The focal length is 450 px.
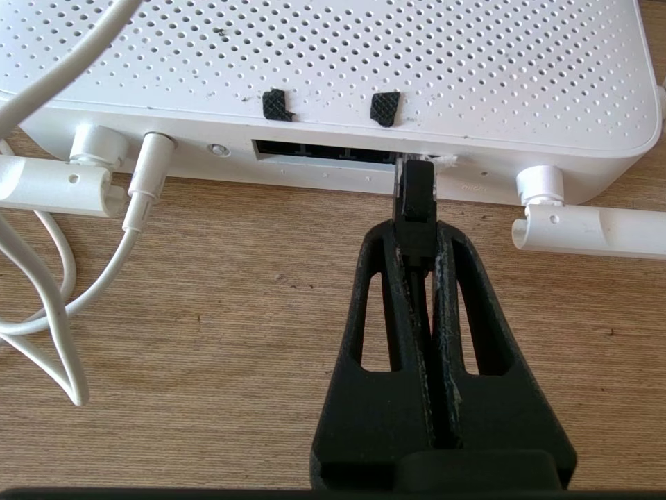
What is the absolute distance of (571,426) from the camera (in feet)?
0.41

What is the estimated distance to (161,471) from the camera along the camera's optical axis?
0.409 ft

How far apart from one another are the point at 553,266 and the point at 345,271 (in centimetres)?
6.9

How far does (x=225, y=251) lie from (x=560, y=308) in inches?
4.27

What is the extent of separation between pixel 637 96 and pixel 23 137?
19.6cm

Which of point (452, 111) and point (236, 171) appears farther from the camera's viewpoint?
point (236, 171)

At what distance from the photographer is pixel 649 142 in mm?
120

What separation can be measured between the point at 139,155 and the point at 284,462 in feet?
0.31

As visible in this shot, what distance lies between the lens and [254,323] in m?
0.14

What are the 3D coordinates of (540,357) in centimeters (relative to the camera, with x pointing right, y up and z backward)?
(6.4, -3.3, -13.3)

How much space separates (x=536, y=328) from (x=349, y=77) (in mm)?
94

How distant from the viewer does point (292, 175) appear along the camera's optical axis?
0.15 m

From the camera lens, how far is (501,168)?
130 millimetres

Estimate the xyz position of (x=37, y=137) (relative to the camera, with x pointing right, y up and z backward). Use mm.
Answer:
(-91, 35, -149)

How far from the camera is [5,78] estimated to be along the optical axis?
5.20 inches

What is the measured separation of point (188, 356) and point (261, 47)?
0.09 meters

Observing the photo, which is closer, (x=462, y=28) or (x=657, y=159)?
(x=462, y=28)

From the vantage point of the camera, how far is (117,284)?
0.474 ft

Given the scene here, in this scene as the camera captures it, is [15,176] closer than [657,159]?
Yes

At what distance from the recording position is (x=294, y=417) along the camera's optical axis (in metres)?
0.13

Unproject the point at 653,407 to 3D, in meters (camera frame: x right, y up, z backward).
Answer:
(0.096, -0.047, -0.126)
